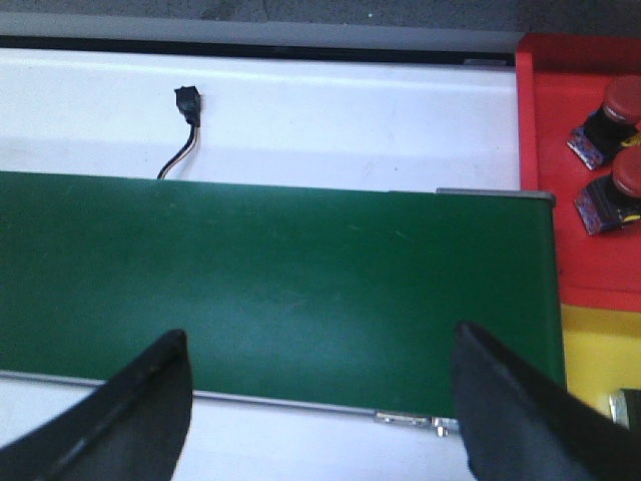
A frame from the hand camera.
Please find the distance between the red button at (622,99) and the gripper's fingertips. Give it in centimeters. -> 33.9 centimeters away.
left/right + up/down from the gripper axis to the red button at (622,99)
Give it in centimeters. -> The gripper should go 21.0 centimeters to the right and 3.3 centimeters up.
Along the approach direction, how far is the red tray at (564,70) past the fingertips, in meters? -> Roughly 0.374 meters ahead of the tips.
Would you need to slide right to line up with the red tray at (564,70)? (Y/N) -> Y
